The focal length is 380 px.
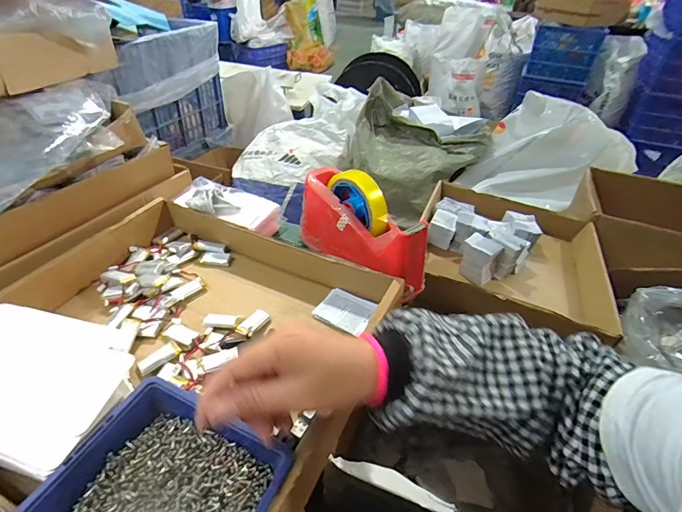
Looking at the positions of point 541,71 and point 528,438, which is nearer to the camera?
point 528,438

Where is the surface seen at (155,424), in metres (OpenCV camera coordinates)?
(-0.152, 0.138, 0.313)

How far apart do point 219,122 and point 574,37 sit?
79.41 inches

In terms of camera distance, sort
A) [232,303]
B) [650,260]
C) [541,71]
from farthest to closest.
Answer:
[541,71]
[650,260]
[232,303]

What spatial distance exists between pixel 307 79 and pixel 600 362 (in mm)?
2309

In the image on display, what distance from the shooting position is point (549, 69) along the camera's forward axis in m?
2.141

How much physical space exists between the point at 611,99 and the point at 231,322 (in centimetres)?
274.8

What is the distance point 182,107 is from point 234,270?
1223mm

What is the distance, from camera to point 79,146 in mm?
455

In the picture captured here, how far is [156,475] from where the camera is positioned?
290 mm

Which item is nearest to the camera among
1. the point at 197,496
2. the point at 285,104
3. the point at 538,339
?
the point at 197,496

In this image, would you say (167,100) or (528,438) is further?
(167,100)

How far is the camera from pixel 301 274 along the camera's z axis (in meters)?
0.508

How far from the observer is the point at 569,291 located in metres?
0.754

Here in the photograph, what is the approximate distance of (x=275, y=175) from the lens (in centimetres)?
124.4

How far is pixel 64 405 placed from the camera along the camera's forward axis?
30.3cm

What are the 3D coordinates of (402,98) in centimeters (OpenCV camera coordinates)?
(23.9, -61.3, 149.5)

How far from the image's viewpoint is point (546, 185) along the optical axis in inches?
51.30

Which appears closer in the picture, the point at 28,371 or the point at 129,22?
the point at 28,371

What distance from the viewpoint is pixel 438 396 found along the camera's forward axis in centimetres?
25.6

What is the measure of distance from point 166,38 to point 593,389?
4.860 feet

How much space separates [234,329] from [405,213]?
2.993 feet

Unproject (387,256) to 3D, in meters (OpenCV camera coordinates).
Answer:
(0.055, 0.000, 0.447)
